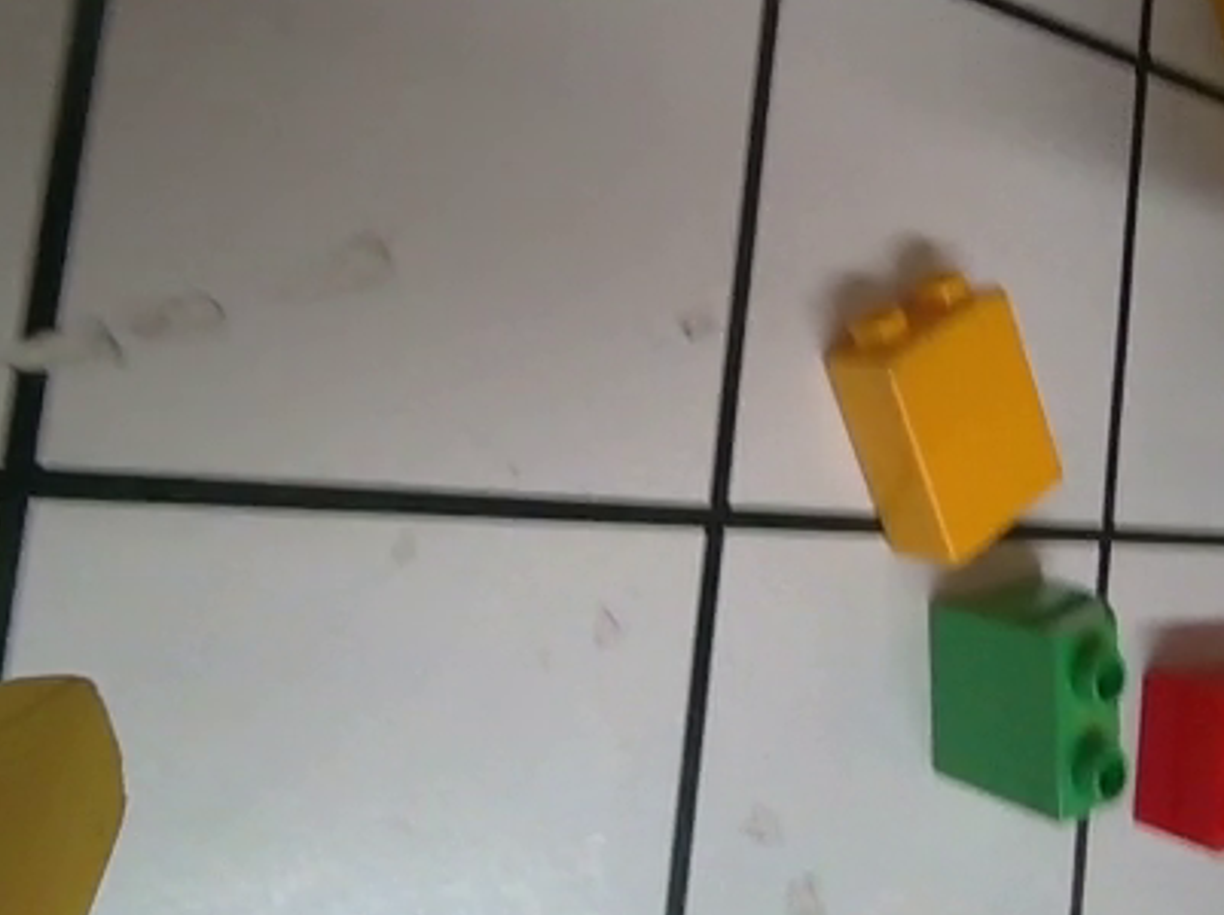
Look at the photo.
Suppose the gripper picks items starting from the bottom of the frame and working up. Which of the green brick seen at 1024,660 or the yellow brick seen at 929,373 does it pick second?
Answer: The yellow brick.
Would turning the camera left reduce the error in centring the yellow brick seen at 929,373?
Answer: No.
